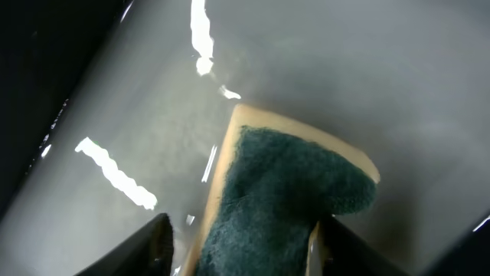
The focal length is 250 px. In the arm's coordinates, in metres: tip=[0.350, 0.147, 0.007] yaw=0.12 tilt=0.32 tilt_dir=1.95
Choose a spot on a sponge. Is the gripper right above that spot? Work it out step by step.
Sponge: pixel (283, 192)
Where the gripper would land: (242, 226)
Offset right in the image ≈ 0.014 m
Offset up in the image ≈ 0.018 m
Image right, in the arm's axes = (cos(yaw), sin(yaw)) = (cos(0.12), sin(0.12)) = (0.993, 0.120)
Image up, in the arm's axes = (-sin(yaw), cos(yaw)) = (-0.120, 0.993)
Move = offset right · image right + offset up · image up = 0.014 · (0.993, 0.120) + 0.018 · (-0.120, 0.993) = (0.012, 0.020) m
New position = tip + move = (0.350, 0.147) + (0.012, 0.020) = (0.362, 0.167) m
Length of the move = √(0.012² + 0.020²) = 0.023 m
Lined up (within 0.02 m)? 0.023 ≥ 0.02, so no
